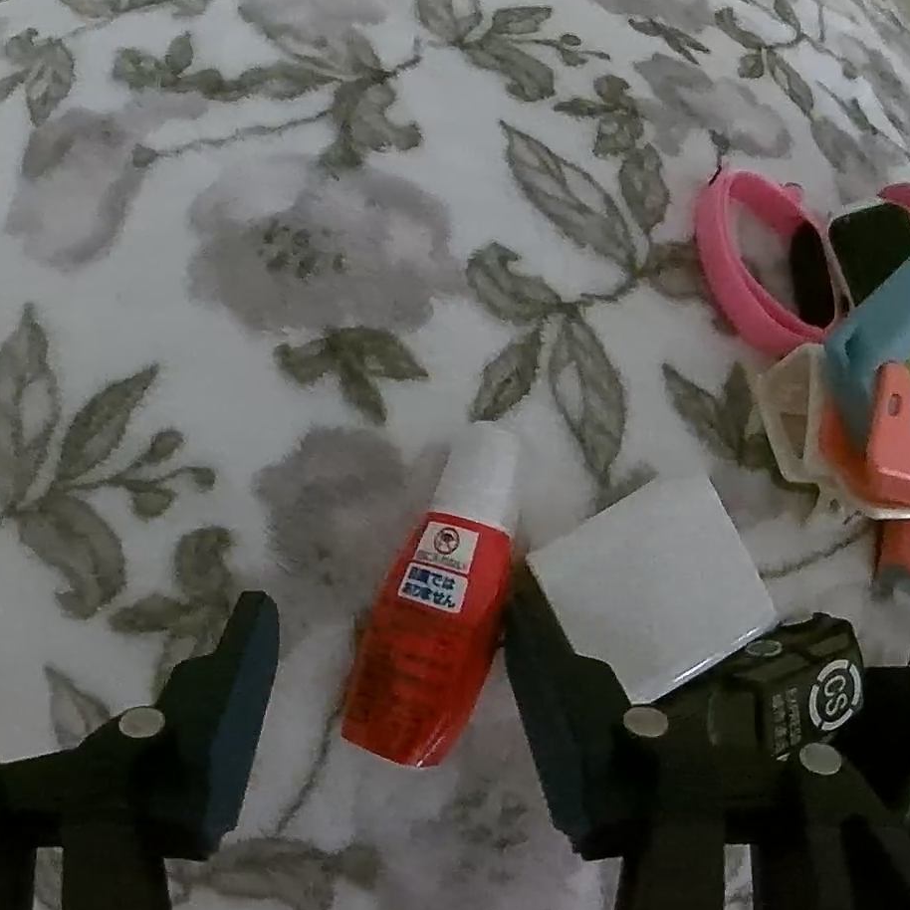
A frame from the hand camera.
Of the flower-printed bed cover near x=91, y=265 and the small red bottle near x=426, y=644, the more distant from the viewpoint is the flower-printed bed cover.
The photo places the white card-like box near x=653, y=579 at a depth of 0.11 m.
